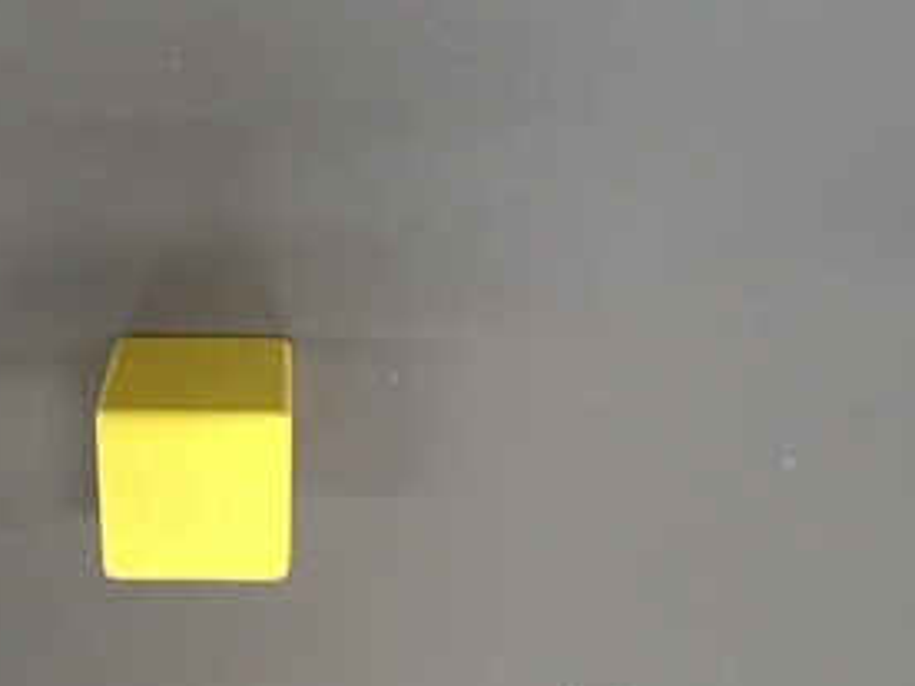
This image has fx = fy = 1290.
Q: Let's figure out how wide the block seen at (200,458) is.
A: 5 centimetres
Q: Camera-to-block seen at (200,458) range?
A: 33 centimetres
